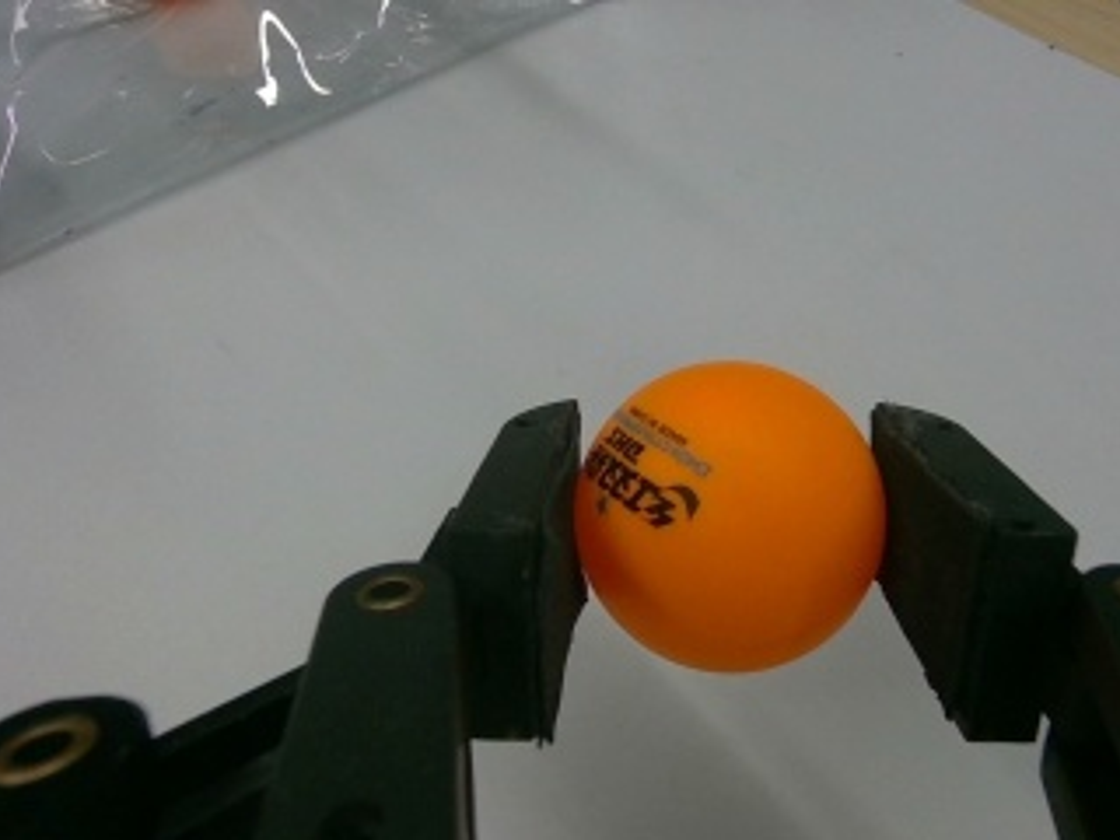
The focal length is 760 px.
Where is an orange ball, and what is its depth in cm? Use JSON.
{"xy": [729, 512], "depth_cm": 8.2}
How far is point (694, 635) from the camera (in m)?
0.085
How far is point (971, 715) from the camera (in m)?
0.077
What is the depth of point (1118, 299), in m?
0.214
